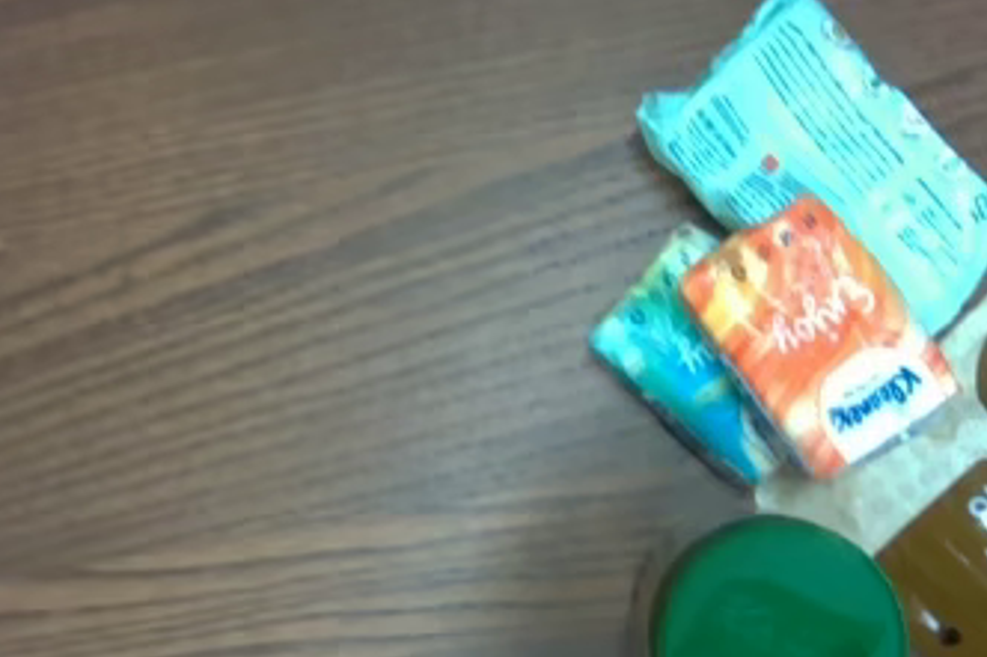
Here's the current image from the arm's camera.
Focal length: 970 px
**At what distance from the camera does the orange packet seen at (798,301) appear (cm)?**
approx. 28.4 centimeters

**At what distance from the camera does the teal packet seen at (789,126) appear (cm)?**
approx. 30.7 centimeters

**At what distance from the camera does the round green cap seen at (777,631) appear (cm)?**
approx. 25.4 centimeters

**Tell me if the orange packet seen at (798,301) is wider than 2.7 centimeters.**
yes

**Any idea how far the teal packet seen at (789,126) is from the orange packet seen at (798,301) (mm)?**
approx. 65 millimeters

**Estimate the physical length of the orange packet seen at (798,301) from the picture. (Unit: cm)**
approx. 7.5 centimeters

